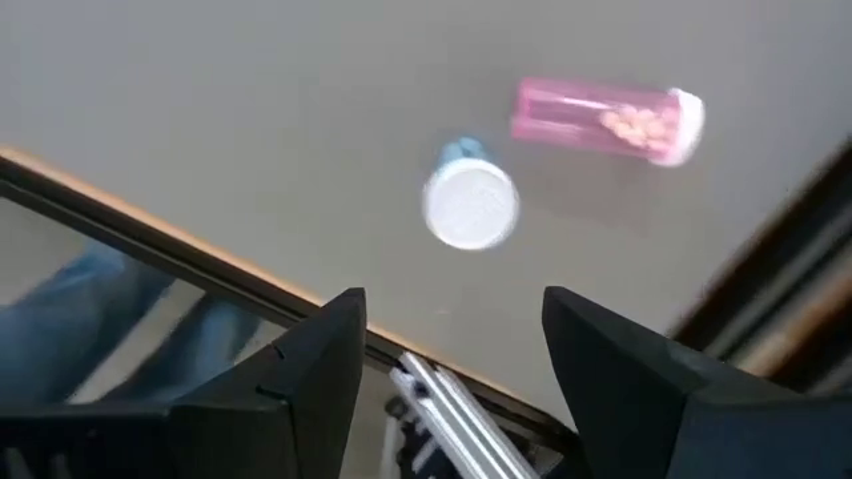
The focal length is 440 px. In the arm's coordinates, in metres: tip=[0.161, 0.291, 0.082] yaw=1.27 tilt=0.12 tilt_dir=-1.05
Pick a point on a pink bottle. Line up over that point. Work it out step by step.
Pink bottle: at (643, 124)
Spot straight below the gripper: (464, 198)
Gap right in the image ≈ 0.063 m
Gap up in the image ≈ 0.034 m
Image right, in the arm's axes = (cos(yaw), sin(yaw)) = (cos(1.27), sin(1.27)) = (0.296, 0.955)
Image up, in the arm's axes = (-sin(yaw), cos(yaw)) = (-0.955, 0.296)
Move = gap right × image right + gap up × image up = 0.063 × (0.296, 0.955) + 0.034 × (-0.955, 0.296) = (-0.014, 0.070) m
Target = tip + move = (0.161, 0.291) + (-0.014, 0.070) = (0.147, 0.361) m
Length of the move = √((-0.014)² + 0.070²) = 0.071 m
Lined up to begin with (within 0.02 m)? 0.071 ≥ 0.02, so no
